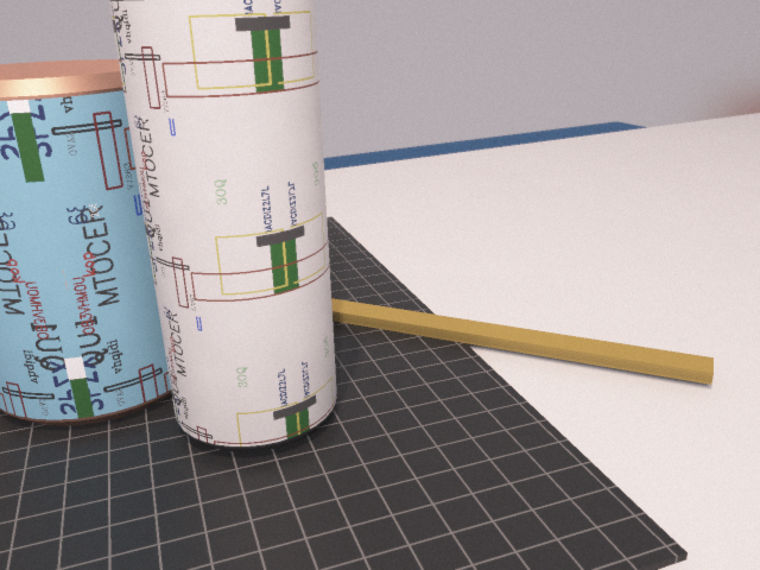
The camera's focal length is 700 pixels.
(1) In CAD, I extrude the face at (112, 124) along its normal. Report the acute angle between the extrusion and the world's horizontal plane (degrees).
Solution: 0
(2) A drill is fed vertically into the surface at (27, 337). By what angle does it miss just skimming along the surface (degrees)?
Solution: 0
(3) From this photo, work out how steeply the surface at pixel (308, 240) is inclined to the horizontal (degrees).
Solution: 90
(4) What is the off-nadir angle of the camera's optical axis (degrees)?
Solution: 68
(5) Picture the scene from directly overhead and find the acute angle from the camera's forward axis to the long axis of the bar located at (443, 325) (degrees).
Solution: 66
